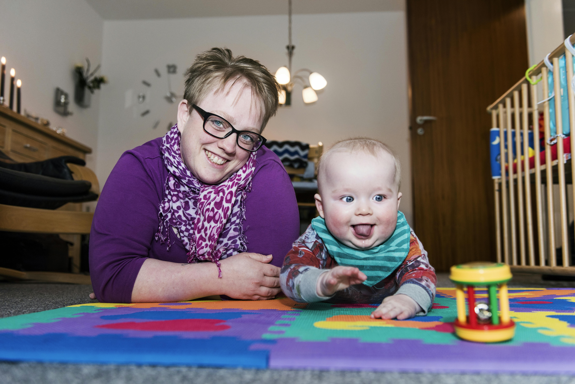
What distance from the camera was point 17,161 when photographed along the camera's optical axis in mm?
2422

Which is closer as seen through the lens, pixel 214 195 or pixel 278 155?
pixel 214 195

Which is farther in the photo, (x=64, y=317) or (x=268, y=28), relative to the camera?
(x=268, y=28)

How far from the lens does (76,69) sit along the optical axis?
3805 mm

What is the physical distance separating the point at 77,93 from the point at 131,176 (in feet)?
11.0

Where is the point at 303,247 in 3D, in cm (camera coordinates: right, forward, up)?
(4, 94, -13)

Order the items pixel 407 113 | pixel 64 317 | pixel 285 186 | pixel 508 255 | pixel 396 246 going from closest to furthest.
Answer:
pixel 64 317 < pixel 396 246 < pixel 285 186 < pixel 508 255 < pixel 407 113

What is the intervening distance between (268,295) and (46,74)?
329 cm

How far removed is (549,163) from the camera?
5.84 ft

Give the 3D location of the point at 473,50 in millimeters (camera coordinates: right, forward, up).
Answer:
(1673, 3596, 1268)

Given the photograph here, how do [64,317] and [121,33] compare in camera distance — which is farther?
[121,33]

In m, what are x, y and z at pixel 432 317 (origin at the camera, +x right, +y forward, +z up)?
(0.27, 0.76, -0.24)

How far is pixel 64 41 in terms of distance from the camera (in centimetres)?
362

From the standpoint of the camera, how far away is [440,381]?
1.42ft

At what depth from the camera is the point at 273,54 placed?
427 cm

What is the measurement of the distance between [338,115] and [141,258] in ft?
11.2

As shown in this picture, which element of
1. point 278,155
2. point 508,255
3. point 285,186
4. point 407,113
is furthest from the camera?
point 407,113

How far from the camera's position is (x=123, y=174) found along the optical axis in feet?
3.34

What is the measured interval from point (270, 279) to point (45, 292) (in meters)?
1.03

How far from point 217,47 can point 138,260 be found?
690 millimetres

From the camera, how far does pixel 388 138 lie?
13.4ft

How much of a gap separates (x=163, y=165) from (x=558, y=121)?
159 centimetres

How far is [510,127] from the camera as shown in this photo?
7.13ft
